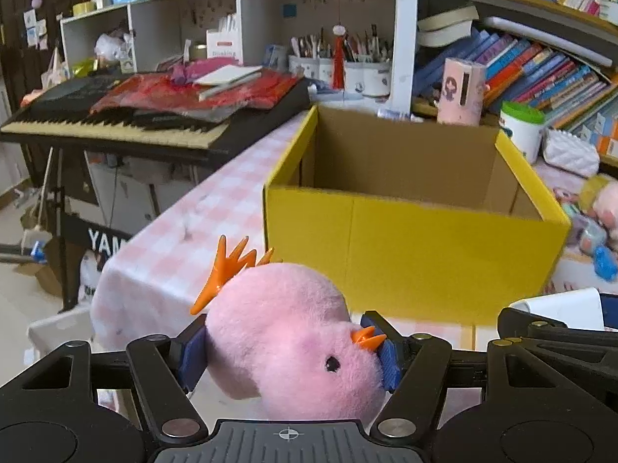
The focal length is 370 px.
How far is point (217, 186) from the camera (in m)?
0.507
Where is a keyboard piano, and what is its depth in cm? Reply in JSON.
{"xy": [57, 118], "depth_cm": 83.1}
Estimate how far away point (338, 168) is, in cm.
47.8
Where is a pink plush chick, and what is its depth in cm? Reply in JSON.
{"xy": [282, 337], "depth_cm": 11.1}
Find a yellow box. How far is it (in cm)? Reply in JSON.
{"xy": [427, 221], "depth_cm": 24.6}
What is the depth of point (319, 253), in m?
0.285
